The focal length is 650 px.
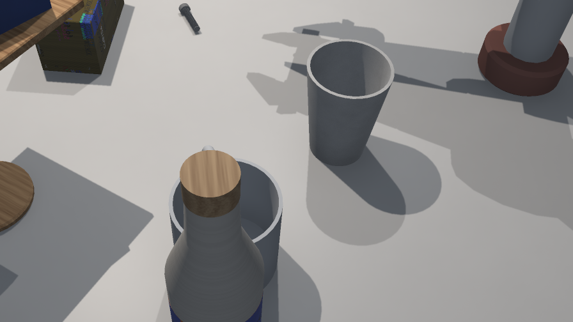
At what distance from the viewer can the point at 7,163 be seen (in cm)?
59.6

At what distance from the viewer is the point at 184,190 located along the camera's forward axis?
12.45 inches

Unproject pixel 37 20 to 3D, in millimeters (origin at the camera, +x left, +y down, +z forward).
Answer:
(181, -102, 470)

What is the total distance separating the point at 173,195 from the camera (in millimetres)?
494

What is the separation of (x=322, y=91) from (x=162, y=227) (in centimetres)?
18.4

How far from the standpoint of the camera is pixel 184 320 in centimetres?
39.0

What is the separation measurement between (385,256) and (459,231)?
0.251 ft

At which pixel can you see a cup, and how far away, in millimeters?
(341,114), 561 millimeters

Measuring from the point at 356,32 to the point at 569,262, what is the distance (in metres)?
0.35

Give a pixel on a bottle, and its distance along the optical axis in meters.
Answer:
(213, 248), 0.345 meters

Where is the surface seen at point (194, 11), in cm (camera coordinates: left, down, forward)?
(10.8, -17.7, 76.7)

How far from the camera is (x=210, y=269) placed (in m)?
0.35

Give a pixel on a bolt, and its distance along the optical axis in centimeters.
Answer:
[188,16], 74.6 centimeters

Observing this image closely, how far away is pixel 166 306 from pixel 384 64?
0.28 metres

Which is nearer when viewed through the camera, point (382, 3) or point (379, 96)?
point (379, 96)

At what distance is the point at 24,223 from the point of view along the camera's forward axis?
56.5cm

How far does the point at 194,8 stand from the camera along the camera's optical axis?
2.529 ft

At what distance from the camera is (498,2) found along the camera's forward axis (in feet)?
2.68

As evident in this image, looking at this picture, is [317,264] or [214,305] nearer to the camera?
[214,305]

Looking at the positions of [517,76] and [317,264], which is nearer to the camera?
[317,264]
